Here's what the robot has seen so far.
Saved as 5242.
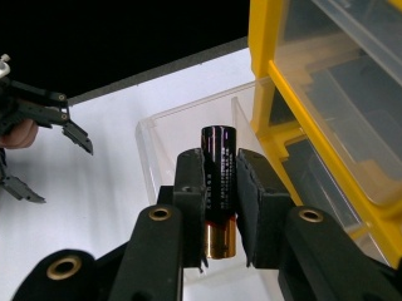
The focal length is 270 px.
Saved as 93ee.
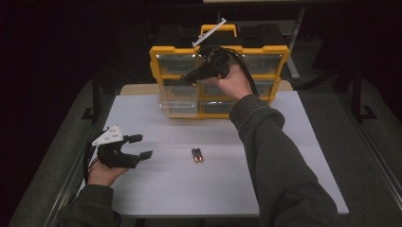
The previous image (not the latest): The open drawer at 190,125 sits 22.6 centimetres from the camera.
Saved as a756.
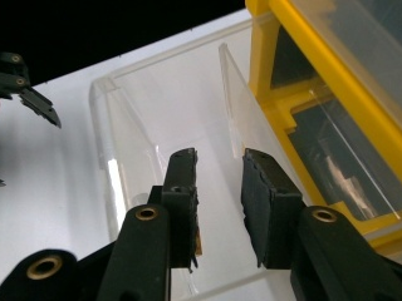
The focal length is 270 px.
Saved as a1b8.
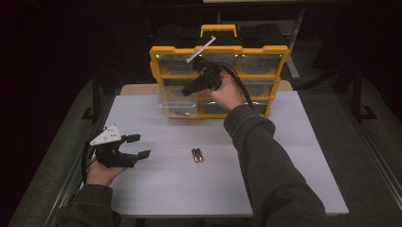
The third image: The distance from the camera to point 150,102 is 17.5 centimetres.
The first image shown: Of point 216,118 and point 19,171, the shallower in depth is point 216,118.
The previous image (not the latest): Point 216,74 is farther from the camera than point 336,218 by 10.8 centimetres.
